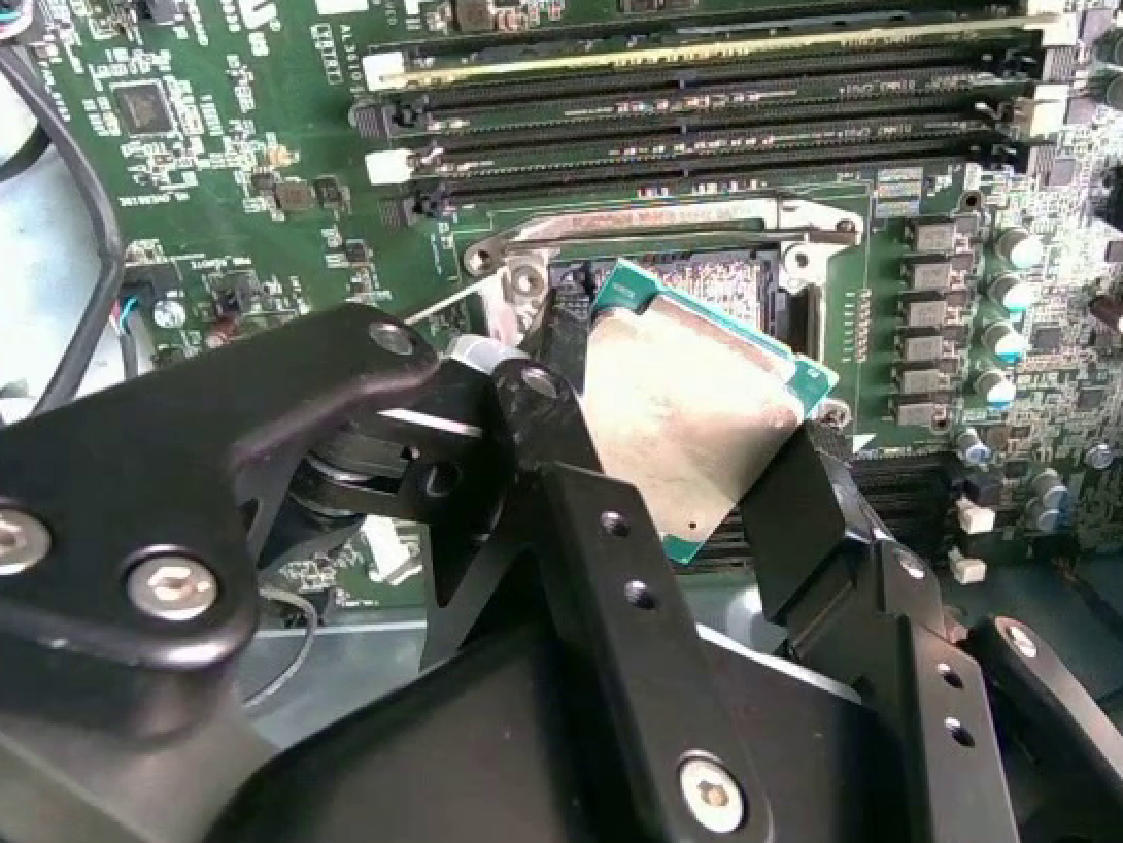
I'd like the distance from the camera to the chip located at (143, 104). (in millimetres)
About 191 millimetres from the camera.
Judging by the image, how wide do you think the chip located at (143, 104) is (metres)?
0.013 metres or so.
